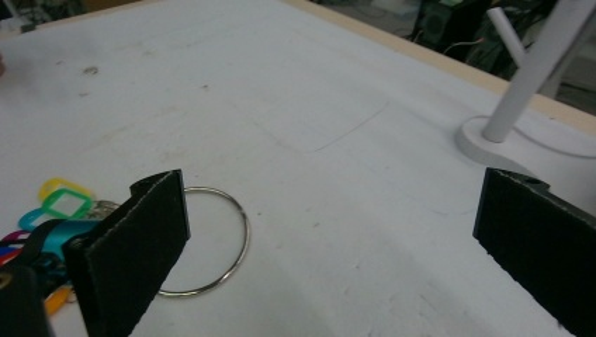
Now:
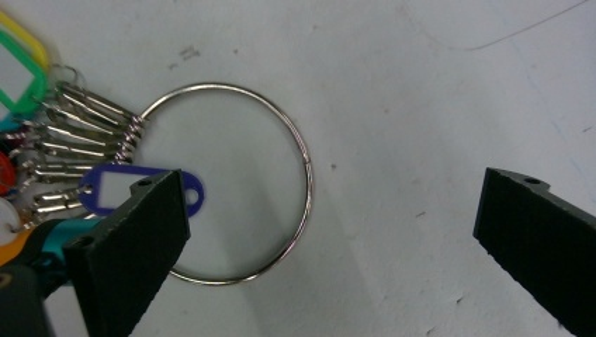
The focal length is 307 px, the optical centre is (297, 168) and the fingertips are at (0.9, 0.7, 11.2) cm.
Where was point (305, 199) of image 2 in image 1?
[246, 232]
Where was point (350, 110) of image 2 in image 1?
[263, 186]
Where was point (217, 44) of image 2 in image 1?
[186, 174]
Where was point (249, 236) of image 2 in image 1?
[213, 260]
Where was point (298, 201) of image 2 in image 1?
[242, 234]
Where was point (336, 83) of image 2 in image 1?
[253, 177]
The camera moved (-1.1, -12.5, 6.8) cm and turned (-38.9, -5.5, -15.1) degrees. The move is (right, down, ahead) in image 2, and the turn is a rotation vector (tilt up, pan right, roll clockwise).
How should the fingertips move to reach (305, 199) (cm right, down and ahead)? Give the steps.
Match in image 1: (246, 232)
Lens distortion: small
With the camera's turn undone = (246, 232) rotated by (38.9, 5.5, 15.1) degrees = (287, 0)
Shift in y = 0 - 199 = -199 px
Pixels from centre = 0 - 168 = -168 px
Depth = (focal length × move down - pixels from centre × move ahead) / shift = (307 × (-12.5) - (-168) × 6.8) / (-199) = (-3837.5 - (-1142.4)) / (-199) = -2695.1 / (-199) = 13.5 cm
Right of the camera = (x - centre x) × depth / focal length = (305 - 297) × 13.5 / 307 = 0.4 cm
Down from the camera = (y - centre y) × depth / focal length = (199 - 168) × 13.5 / 307 = 1.4 cm
From the fingertips = (right, down, depth) - fingertips = (0.4, 1.4, 13.5) - (0.9, 0.7, 11.2) = (-0.5, 0.7, 2.3) cm
Would the fingertips close on that exact spot? no
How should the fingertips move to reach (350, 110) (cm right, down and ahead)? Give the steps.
Match in image 1: (263, 186)
Lens distortion: small
With the camera's turn undone = (263, 186) rotated by (38.9, 5.5, 15.1) degrees = (317, -56)
Shift in y = -56 - 110 = -166 px
Pixels from centre = -56 - 168 = -224 px
Depth = (focal length × move down - pixels from centre × move ahead) / shift = (307 × (-12.5) - (-224) × 6.8) / (-166) = (-3837.5 - (-1523.2)) / (-166) = -2314.3 / (-166) = 13.9 cm
Right of the camera = (x - centre x) × depth / focal length = (350 - 297) × 13.9 / 307 = 2.4 cm
Down from the camera = (y - centre y) × depth / focal length = (110 - 168) × 13.9 / 307 = -2.6 cm
From the fingertips = (right, down, depth) - fingertips = (2.4, -2.6, 13.9) - (0.9, 0.7, 11.2) = (1.5, -3.3, 2.7) cm
Would the fingertips close on that exact spot? no
